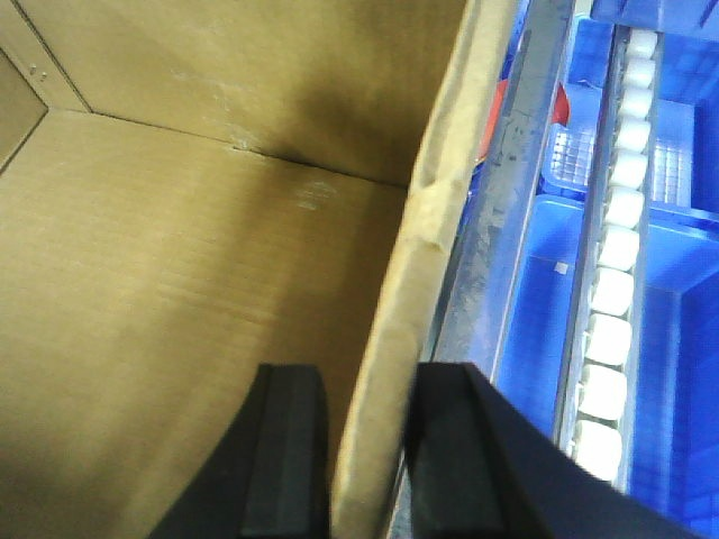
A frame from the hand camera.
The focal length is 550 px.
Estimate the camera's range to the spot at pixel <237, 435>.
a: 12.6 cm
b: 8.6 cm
b
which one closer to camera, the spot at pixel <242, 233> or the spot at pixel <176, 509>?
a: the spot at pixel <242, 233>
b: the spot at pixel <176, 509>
b
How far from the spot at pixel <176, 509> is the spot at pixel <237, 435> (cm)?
1.7 cm.
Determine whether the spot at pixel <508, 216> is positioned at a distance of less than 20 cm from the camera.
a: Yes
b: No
b
